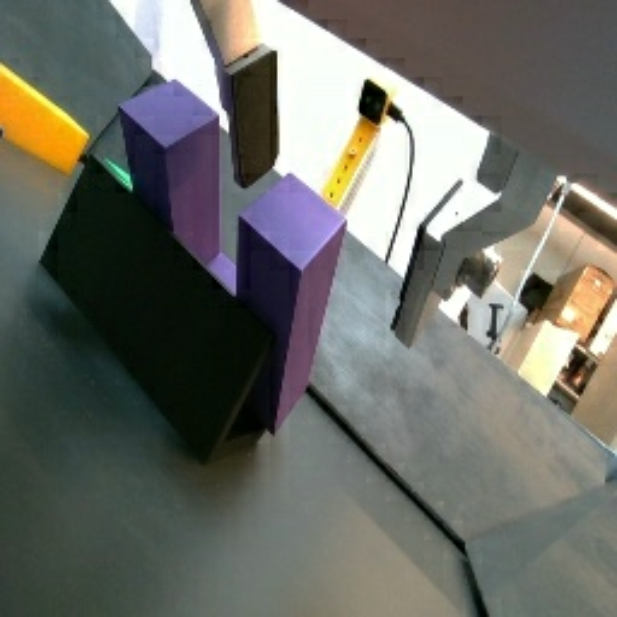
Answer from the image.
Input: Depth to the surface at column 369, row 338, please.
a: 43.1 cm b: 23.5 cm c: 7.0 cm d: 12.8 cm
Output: a
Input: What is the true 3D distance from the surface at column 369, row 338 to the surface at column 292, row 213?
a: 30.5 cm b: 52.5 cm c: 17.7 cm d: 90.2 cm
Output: a
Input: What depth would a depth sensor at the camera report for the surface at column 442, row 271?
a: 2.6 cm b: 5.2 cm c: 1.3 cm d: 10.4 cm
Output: d
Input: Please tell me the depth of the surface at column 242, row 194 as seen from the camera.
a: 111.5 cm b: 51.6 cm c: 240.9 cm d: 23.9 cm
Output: b
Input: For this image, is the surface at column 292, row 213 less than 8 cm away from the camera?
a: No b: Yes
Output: a
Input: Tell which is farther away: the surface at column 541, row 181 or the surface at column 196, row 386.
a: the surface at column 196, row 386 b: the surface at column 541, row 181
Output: a
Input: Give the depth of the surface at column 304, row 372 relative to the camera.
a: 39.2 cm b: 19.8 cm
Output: b
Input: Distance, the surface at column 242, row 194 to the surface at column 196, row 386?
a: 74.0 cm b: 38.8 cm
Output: b
